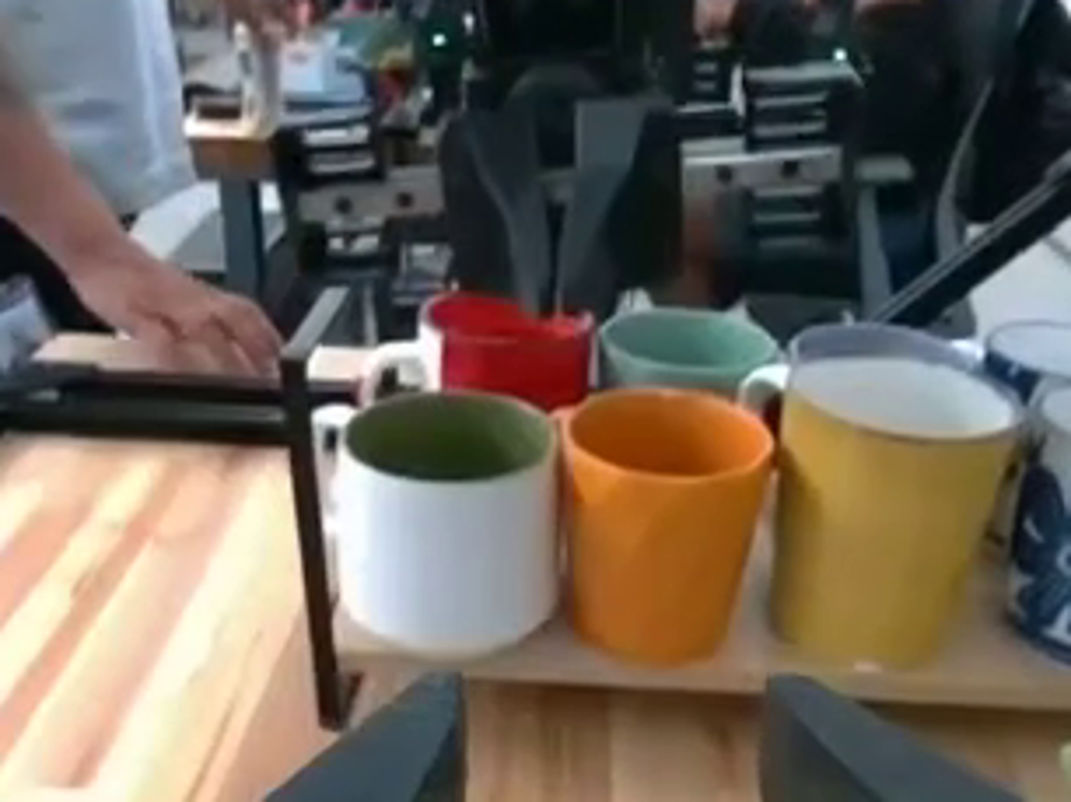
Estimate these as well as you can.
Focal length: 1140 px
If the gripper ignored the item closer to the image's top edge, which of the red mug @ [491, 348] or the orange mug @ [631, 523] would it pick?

the orange mug

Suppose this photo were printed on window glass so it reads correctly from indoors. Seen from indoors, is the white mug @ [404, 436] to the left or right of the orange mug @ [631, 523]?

left

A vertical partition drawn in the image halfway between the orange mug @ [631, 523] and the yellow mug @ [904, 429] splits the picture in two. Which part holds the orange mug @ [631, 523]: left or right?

left

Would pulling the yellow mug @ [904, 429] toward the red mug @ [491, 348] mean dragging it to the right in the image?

no

